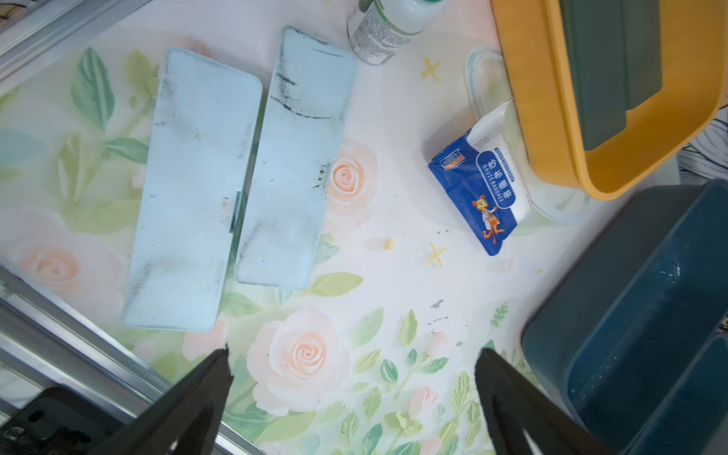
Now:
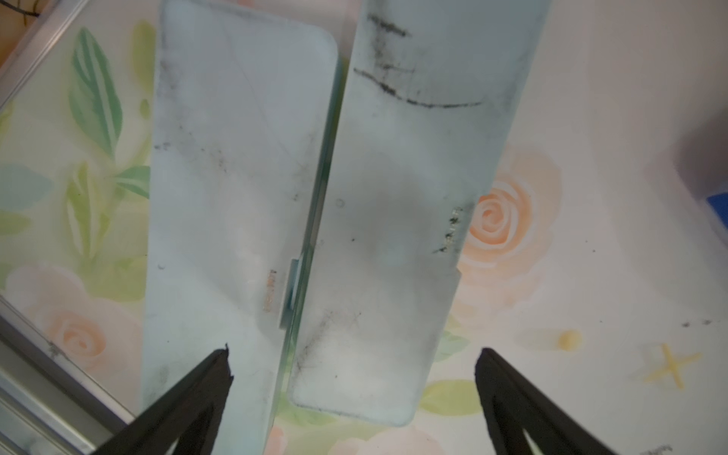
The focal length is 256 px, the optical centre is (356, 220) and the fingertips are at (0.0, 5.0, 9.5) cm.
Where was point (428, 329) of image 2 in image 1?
[313, 229]
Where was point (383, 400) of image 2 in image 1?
[290, 273]
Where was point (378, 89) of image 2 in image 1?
[282, 106]
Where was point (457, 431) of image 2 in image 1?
[338, 306]
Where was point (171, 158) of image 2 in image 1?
[166, 131]
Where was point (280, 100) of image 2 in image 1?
[232, 106]
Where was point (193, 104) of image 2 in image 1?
[182, 103]
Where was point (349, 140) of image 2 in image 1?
[269, 130]
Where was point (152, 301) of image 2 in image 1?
[144, 218]
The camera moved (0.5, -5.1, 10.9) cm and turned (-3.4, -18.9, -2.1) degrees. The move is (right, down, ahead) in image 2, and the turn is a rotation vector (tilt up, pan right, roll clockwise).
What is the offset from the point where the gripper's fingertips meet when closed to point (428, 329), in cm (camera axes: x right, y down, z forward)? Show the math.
Match in image 1: (313, 229)
Lens distortion: small
Corrected for the turn = (313, 229) rotated by (3.4, 18.9, 2.1) degrees = (398, 214)
Shift in y = 214 - 329 = -115 px
Pixels from centre = 214 - 220 = -6 px
Depth = (focal length * move down - pixels from centre * move ahead) / shift = (256 * (-5.1) - (-6) * 10.9) / (-115) = (-1305.6 - (-65.4)) / (-115) = -1240.2 / (-115) = 10.8 cm
Right of the camera ~ 3.1 cm
Down from the camera ~ 4.3 cm
From the fingertips = (right, down, depth) - fingertips = (3.1, 4.3, 10.8) - (0.0, 5.0, 9.5) = (3.1, -0.7, 1.3) cm
Between the fingers? maybe
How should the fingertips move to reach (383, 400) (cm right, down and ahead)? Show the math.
Match in image 1: (290, 273)
Lens distortion: small
Corrected for the turn = (290, 273) rotated by (3.4, 18.9, 2.1) degrees = (375, 255)
Shift in y = 255 - 400 = -145 px
Pixels from centre = 255 - 220 = 35 px
Depth = (focal length * move down - pixels from centre * move ahead) / shift = (256 * (-5.1) - 35 * 10.9) / (-145) = (-1305.6 - 381.5) / (-145) = -1687.1 / (-145) = 11.6 cm
Right of the camera ~ 1.3 cm
Down from the camera ~ 7.6 cm
From the fingertips = (right, down, depth) - fingertips = (1.3, 7.6, 11.6) - (0.0, 5.0, 9.5) = (1.3, 2.6, 2.1) cm
Between the fingers? no
